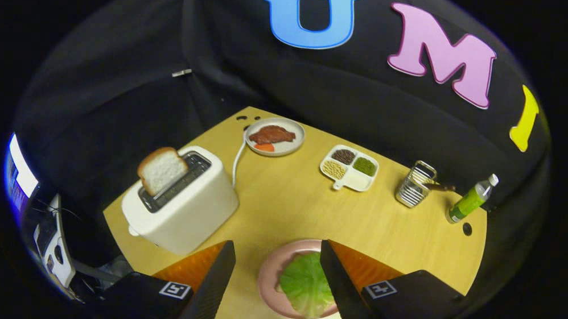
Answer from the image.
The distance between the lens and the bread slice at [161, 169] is 0.27 m.
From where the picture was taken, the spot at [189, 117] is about 0.93 m away.
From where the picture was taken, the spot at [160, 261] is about 0.30 m away.
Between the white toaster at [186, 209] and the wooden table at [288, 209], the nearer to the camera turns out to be the white toaster.
